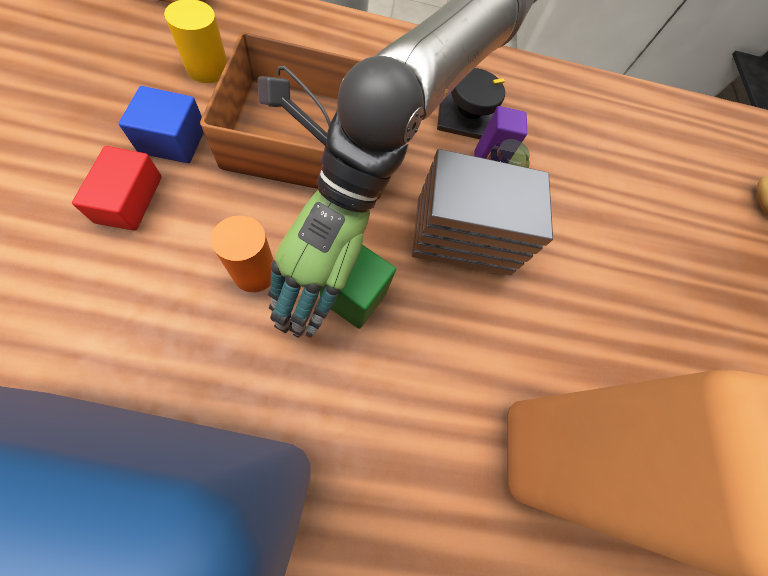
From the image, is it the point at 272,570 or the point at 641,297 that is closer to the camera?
the point at 272,570

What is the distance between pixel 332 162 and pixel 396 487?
0.376 m

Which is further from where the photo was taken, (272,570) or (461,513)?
(461,513)

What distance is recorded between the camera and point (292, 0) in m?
0.735

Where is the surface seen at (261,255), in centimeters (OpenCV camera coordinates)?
(-14.5, -3.9, 42.2)

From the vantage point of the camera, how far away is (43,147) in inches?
20.86

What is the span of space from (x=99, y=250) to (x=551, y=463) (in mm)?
615

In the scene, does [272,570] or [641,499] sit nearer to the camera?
[272,570]

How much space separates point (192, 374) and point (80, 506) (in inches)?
15.48

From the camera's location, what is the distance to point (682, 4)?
1.654 meters

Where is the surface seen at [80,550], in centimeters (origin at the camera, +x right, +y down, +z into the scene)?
(-7.0, 6.0, 8.2)

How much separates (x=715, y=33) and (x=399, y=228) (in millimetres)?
2302

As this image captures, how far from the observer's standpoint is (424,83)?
29.8 cm

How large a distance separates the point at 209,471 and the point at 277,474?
7.2cm

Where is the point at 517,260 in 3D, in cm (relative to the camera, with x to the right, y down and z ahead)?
(19.3, -4.0, 51.4)

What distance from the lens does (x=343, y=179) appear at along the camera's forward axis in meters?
0.308

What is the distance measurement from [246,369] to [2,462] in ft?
1.218

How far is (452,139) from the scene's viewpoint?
25.80 inches

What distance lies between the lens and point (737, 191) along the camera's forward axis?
0.715 metres

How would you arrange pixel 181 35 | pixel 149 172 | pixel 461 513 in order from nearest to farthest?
pixel 461 513, pixel 149 172, pixel 181 35

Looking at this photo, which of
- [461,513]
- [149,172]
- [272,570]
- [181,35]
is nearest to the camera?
[272,570]

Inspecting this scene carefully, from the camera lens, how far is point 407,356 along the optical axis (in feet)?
1.615

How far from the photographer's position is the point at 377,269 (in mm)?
435
